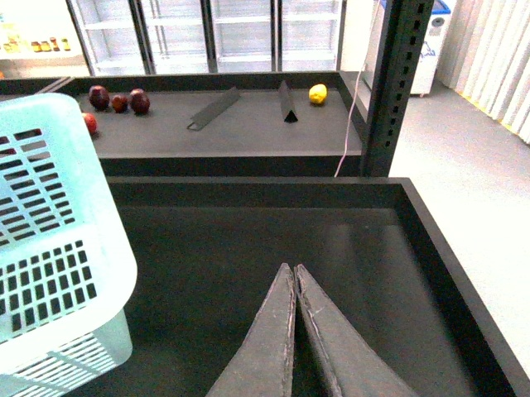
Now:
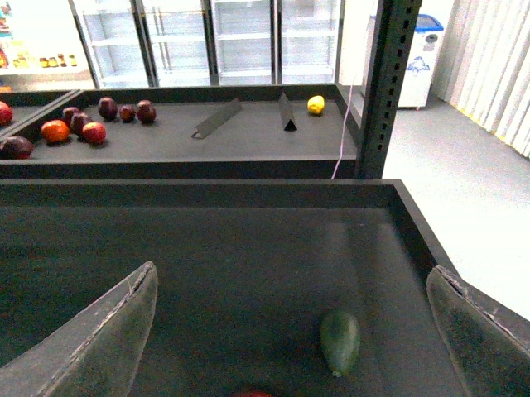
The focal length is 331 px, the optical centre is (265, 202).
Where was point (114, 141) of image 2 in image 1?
[106, 132]
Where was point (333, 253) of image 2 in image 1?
[336, 259]
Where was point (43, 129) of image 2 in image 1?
hidden
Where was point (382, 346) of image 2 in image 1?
[390, 367]
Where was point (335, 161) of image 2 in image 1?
[340, 157]
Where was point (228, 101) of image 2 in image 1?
[226, 89]
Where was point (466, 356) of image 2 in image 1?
on the gripper
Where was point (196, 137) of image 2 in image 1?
[192, 129]
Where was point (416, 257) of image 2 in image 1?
[425, 265]
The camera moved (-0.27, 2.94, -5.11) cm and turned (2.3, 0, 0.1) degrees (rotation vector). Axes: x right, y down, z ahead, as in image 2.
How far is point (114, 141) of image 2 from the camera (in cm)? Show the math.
Match in image 1: (106, 132)
Lens distortion: small
With the camera's turn undone = (106, 132) rotated by (-2.3, 0, -0.1) degrees = (107, 146)
Disparity in x = 107 - 114 = -7 px, too small to triangulate
Estimated depth ≈ 115.2 cm
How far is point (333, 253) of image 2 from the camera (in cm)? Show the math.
Match in image 1: (336, 259)
Lens distortion: small
With the camera's turn undone = (336, 259) rotated by (-2.3, 0, -0.1) degrees = (337, 273)
Disparity in y = 273 - 253 = 20 px
Pixels from centre = 273 - 202 = 71 px
Depth = (focal length · move down - pixels from centre · move ahead) / disparity = (331 · 2.94 - 71 · (-5.11)) / 20 = (973.14 - (-362.81)) / 20 = 1335.95 / 20 = 66.8 cm
